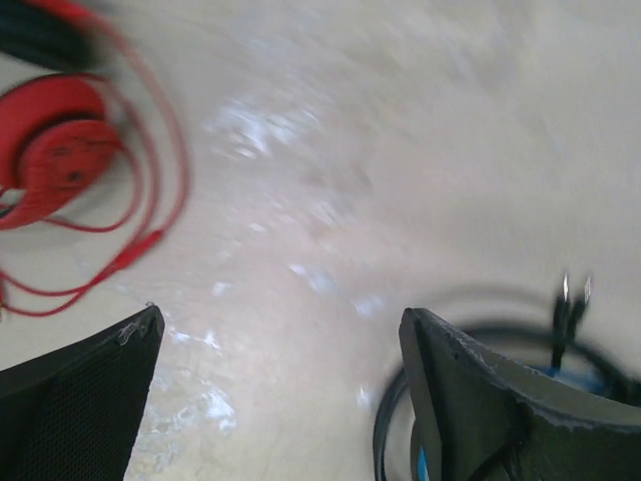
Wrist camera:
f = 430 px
Input: Give me the difference in range between the surface at [498, 340] and the surface at [515, 370], the first being farther.
[a] 0.272 meters [b] 0.381 meters [c] 0.195 meters
Output: [c] 0.195 meters
Input: Could you estimate how far the surface at [40, 324] is from the camera?
[a] 0.809 meters [b] 0.326 meters [c] 1.274 meters [d] 0.513 meters
Output: [b] 0.326 meters
Input: Range to the surface at [507, 37]?
[a] 0.151 meters [b] 0.080 meters [c] 0.283 meters
Output: [c] 0.283 meters
